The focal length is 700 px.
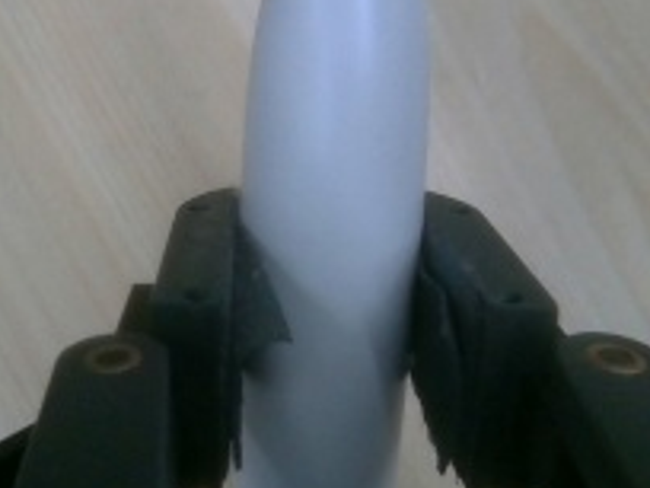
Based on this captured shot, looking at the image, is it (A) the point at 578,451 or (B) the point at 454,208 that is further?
(B) the point at 454,208

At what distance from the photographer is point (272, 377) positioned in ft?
0.30

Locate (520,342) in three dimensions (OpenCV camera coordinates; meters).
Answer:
(0.020, 0.010, 0.076)

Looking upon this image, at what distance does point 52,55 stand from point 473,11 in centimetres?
11.0

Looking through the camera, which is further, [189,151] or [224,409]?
[189,151]

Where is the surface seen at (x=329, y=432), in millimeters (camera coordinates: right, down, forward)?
(0, 24, 91)

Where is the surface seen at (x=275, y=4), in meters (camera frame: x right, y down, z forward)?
(-0.006, -0.029, 0.082)

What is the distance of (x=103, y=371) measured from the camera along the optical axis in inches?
2.62

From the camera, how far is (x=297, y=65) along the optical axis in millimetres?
81

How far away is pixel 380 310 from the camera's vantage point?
89 millimetres

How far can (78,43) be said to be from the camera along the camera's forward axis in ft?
0.56

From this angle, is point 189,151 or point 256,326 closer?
point 256,326

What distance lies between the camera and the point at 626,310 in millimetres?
178

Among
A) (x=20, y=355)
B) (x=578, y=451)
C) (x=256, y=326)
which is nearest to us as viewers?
(x=578, y=451)

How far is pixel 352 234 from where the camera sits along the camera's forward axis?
8.5cm

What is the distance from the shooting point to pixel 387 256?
0.09 metres

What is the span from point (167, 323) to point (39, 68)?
126 mm

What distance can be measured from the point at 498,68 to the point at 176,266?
0.420ft

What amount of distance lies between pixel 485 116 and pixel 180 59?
0.08m

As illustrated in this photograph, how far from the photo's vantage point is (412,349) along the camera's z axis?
9.4cm

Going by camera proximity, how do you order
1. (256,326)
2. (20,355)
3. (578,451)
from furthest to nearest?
(20,355)
(256,326)
(578,451)

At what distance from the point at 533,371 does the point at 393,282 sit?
2.0cm

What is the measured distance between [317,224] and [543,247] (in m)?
0.11
